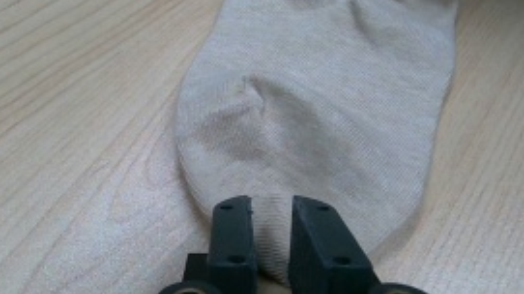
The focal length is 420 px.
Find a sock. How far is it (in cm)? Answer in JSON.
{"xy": [316, 82], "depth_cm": 13.4}
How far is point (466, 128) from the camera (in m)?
0.142
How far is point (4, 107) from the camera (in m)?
0.132
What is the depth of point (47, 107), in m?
0.134
